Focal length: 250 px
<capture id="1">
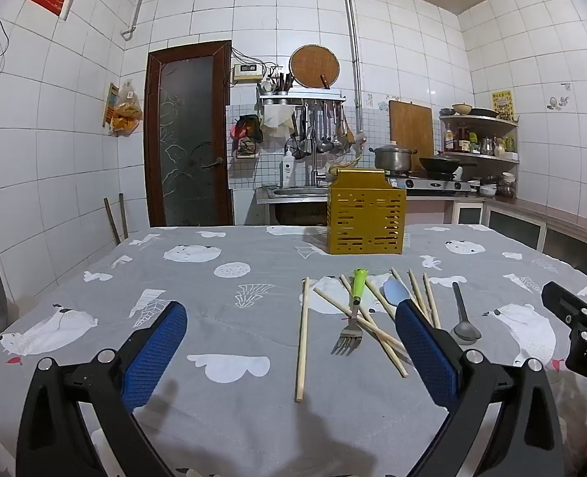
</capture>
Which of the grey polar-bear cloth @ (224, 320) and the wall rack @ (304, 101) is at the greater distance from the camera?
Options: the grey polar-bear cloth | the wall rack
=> the wall rack
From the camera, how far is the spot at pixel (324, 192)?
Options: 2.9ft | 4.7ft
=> 4.7ft
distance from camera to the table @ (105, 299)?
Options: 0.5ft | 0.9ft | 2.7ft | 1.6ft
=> 0.9ft
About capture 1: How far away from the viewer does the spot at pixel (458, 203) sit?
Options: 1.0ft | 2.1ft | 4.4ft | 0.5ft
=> 4.4ft
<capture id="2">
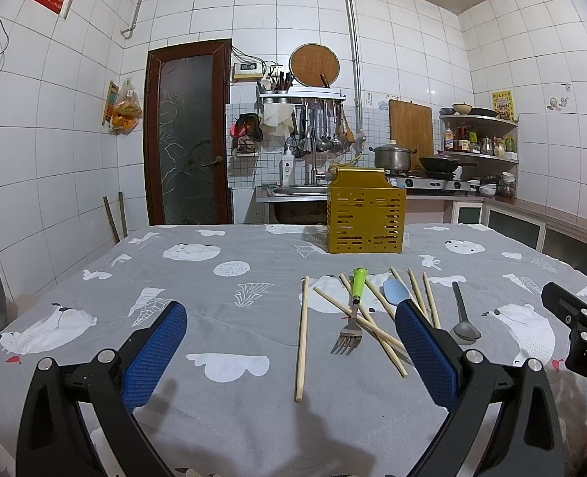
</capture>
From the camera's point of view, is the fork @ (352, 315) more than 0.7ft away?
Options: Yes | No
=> Yes
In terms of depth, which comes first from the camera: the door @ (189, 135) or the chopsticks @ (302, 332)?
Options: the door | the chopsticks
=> the chopsticks
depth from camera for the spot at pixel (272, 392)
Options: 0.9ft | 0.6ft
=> 0.6ft
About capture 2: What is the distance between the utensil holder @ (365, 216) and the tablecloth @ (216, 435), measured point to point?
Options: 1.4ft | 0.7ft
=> 1.4ft
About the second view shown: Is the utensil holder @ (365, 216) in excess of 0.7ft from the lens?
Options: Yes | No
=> Yes
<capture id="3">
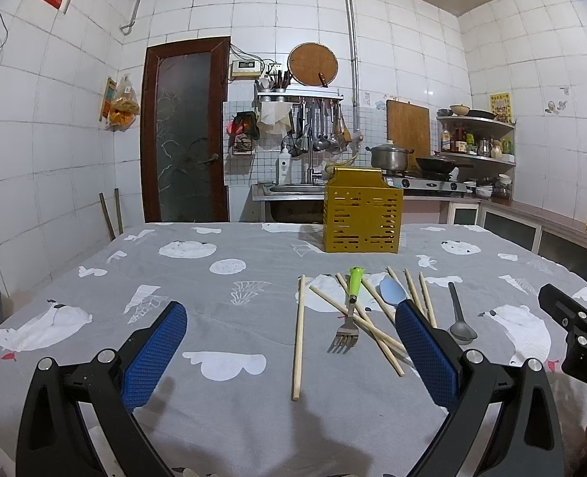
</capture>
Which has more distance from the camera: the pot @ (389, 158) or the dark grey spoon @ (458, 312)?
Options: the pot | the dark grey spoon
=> the pot
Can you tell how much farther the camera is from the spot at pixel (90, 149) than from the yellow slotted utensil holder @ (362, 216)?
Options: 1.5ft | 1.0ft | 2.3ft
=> 2.3ft
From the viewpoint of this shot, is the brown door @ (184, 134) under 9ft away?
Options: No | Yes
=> Yes
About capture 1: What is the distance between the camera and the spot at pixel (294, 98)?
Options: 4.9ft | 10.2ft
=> 4.9ft
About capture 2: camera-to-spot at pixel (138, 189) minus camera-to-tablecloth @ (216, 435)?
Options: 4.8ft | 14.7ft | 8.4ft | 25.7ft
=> 4.8ft
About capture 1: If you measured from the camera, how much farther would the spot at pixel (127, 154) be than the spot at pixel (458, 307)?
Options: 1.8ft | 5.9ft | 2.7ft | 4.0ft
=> 4.0ft
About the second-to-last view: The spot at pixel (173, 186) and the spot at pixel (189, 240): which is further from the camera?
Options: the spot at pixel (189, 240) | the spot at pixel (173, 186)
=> the spot at pixel (173, 186)
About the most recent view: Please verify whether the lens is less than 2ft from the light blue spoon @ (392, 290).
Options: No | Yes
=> Yes
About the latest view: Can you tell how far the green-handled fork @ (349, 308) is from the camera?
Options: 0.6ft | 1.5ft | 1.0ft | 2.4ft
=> 1.0ft
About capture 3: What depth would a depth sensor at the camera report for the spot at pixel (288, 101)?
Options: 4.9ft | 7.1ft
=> 4.9ft
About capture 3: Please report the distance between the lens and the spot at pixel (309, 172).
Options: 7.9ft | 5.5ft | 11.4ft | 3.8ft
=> 5.5ft
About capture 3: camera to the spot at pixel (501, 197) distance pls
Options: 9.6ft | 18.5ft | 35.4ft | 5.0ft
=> 5.0ft
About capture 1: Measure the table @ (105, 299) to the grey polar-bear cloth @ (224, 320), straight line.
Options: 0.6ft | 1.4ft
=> 0.6ft
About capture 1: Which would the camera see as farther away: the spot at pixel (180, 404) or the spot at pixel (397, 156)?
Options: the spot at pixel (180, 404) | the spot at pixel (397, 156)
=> the spot at pixel (397, 156)
